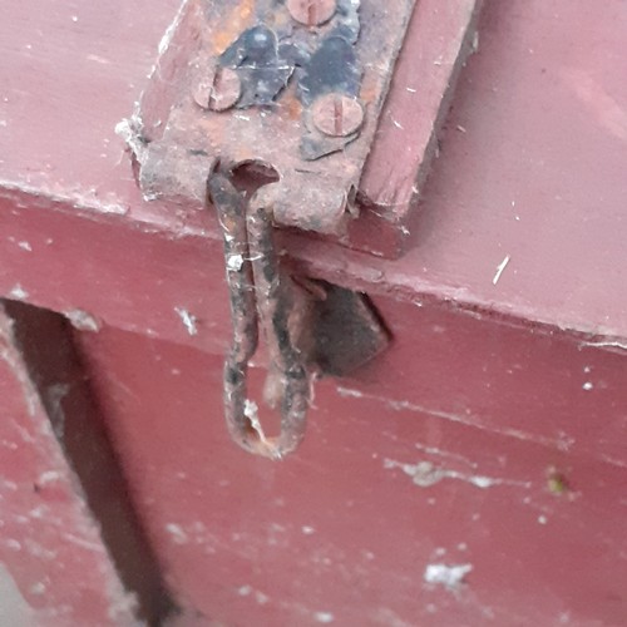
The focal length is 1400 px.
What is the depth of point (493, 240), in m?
0.236
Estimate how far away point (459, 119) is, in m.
0.240
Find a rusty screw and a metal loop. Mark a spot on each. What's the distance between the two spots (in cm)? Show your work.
Rusty screw: pixel (337, 114), depth ≈ 23.0 cm
Metal loop: pixel (256, 312), depth ≈ 23.9 cm
Difference across the image ≈ 3.5 cm
Depth difference = 23.9 - 23.0 = 0.9 cm
Distance = sqrt(difference across the image^2 + depth difference^2) = sqrt(3.5^2 + 0.9^2) = 3.6 cm
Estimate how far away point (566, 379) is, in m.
0.255
